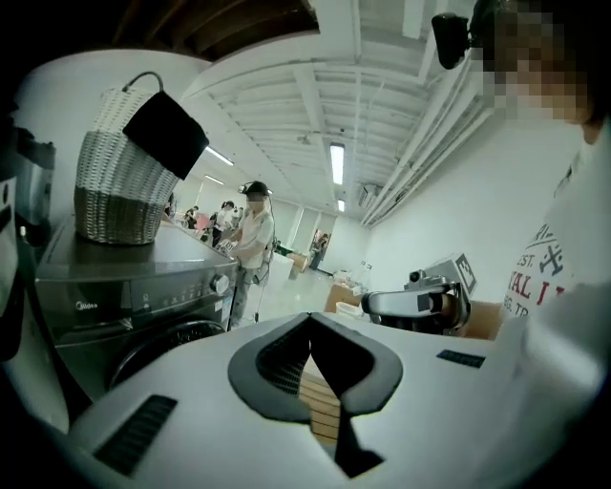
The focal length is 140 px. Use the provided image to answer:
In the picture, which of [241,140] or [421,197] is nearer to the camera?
[421,197]

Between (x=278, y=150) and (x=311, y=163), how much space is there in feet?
2.592

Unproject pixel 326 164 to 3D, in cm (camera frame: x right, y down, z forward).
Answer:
(35.8, -144.4, 242.0)

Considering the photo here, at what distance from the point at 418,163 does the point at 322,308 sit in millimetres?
2863

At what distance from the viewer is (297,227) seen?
4.942m

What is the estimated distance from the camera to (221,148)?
10.055 ft

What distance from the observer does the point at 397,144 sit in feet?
4.839

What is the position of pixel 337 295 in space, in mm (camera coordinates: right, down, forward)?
(571, 955, 2529)

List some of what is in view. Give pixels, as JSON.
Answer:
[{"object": "machine", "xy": [133, 296]}]

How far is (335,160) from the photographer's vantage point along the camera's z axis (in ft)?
6.475

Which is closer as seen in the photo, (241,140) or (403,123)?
(403,123)

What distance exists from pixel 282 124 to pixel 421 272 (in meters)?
2.605

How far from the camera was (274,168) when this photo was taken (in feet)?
11.984

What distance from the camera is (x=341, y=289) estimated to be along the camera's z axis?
8.308 ft

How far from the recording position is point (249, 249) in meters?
1.268

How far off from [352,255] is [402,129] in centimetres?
387.1

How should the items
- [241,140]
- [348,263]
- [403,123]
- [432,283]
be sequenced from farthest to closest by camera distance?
1. [348,263]
2. [241,140]
3. [403,123]
4. [432,283]

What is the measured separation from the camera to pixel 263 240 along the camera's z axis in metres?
1.315
